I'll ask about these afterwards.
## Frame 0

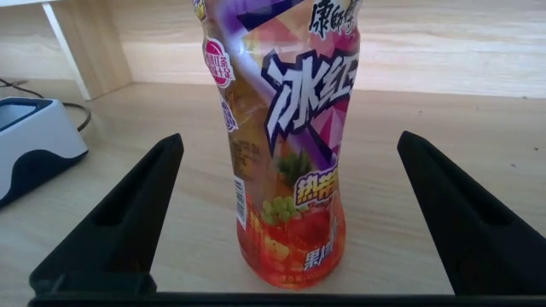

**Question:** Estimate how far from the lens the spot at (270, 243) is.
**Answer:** 140mm.

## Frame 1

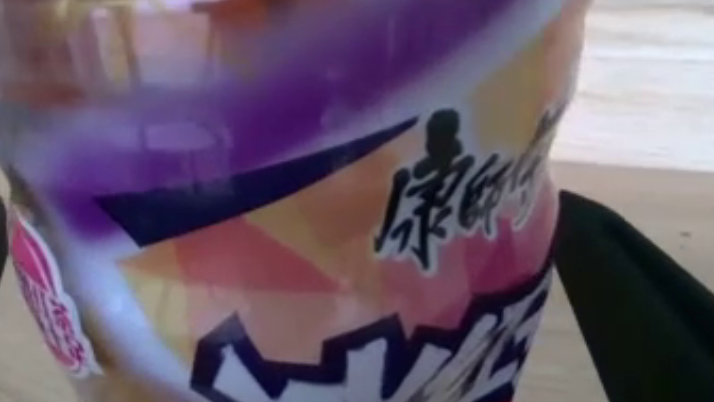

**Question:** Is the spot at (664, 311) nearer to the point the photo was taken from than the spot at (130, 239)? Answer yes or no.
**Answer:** no

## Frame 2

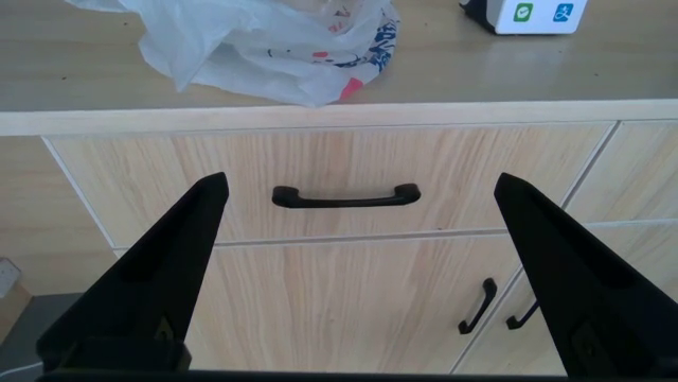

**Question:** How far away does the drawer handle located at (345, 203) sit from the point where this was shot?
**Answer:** I'd say 287mm.

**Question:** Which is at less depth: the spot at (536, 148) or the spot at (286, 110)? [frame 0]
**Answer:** The spot at (286, 110) is the nearer one.

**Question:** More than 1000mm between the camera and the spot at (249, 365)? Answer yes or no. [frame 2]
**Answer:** no

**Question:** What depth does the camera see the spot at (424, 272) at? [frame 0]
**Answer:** Estimated at 162mm.

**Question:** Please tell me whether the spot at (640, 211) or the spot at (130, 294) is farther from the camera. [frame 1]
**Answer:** Probably the spot at (640, 211).

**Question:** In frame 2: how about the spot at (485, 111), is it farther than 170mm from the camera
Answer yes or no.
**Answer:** yes

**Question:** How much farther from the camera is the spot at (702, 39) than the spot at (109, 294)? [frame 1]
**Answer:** 309mm, approximately.

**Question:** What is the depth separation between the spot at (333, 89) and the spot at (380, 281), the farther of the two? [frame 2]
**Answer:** The gap is 160mm.

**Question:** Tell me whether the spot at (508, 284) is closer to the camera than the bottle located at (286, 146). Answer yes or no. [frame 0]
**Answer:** yes

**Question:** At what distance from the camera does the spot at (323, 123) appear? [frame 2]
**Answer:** Depth: 248mm.

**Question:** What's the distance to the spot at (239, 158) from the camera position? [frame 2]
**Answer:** Depth: 264mm.

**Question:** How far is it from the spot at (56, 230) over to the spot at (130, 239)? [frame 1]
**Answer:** Straight line: 8mm.

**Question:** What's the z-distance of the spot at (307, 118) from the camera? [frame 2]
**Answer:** Close to 245mm.

